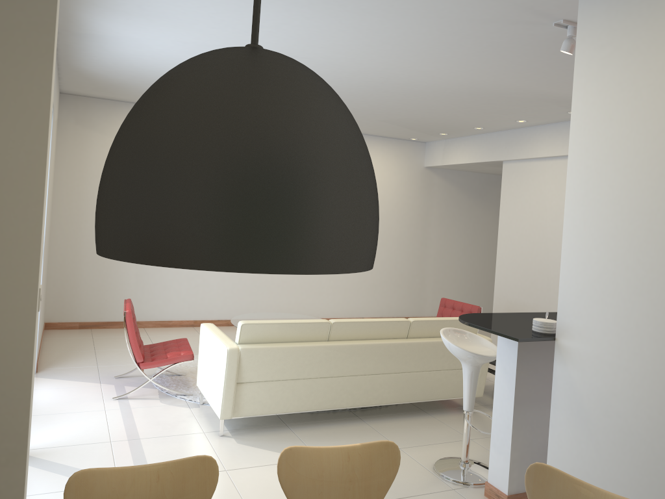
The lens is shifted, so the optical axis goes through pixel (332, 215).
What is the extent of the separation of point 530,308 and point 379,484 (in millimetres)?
6014

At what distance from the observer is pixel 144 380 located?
5.84 m

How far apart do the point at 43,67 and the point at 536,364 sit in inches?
129

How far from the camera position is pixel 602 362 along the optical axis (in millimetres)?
2926

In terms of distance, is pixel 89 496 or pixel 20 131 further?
pixel 20 131

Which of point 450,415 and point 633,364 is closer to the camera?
point 633,364

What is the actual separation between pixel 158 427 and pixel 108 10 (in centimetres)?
325

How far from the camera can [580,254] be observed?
3092 mm

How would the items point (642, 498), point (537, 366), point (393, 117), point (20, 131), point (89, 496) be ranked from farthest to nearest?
point (393, 117) → point (537, 366) → point (642, 498) → point (20, 131) → point (89, 496)

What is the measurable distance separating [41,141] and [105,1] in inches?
79.2

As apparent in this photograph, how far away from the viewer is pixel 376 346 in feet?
16.2

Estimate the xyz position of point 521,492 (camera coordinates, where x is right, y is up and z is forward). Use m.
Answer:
(1.22, -1.79, 3.72)

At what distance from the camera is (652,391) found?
8.76ft

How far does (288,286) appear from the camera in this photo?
917cm

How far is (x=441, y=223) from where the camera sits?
34.0 feet

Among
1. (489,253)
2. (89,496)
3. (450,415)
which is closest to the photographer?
(89,496)

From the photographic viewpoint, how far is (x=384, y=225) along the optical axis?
9.88 metres

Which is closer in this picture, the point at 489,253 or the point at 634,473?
the point at 634,473

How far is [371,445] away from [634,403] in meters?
1.34

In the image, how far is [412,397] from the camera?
5.24 meters

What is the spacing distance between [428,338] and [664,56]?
3206 millimetres

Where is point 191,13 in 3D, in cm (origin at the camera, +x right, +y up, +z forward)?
(-103, 146, 418)

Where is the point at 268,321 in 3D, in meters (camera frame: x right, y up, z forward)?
(-0.51, -0.85, 4.61)
